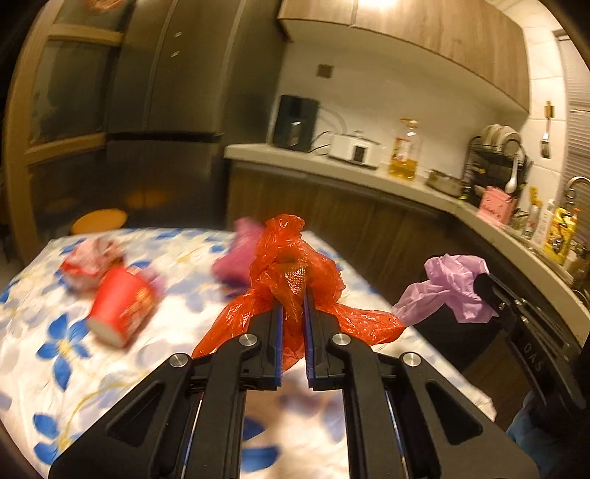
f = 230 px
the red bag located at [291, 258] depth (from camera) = 12.8 centimetres
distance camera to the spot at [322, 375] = 6.2 centimetres
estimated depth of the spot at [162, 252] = 37.4 centimetres
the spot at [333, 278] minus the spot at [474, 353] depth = -13.5 centimetres
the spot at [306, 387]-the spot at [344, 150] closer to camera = the spot at [306, 387]
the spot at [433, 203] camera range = 78.7 centimetres
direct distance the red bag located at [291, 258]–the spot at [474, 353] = 38.8 centimetres
